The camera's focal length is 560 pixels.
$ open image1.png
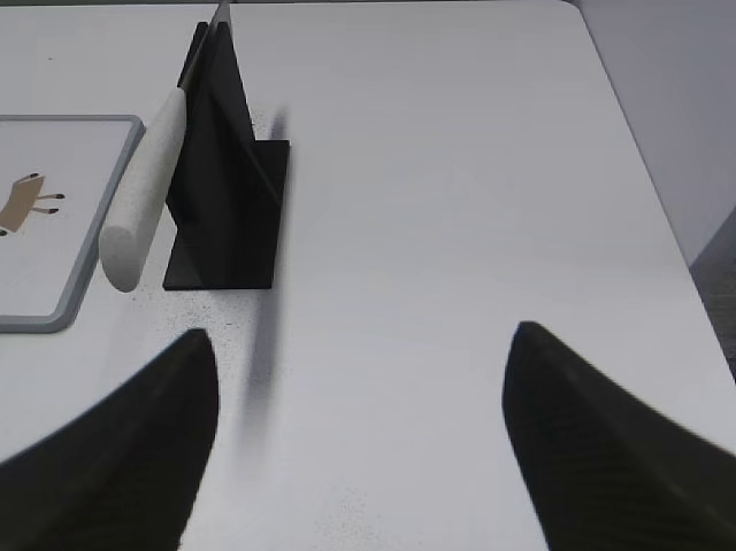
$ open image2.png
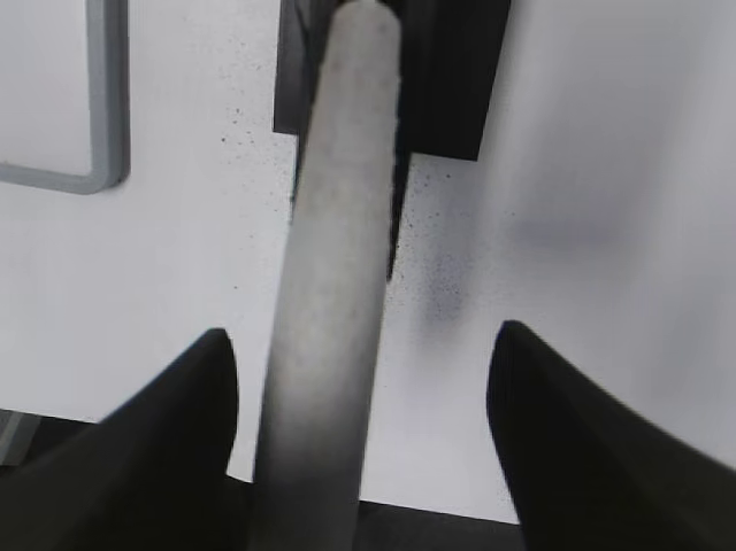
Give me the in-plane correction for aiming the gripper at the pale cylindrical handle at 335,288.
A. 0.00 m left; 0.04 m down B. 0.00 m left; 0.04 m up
B
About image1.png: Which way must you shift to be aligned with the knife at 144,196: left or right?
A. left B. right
A
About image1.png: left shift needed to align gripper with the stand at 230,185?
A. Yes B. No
A
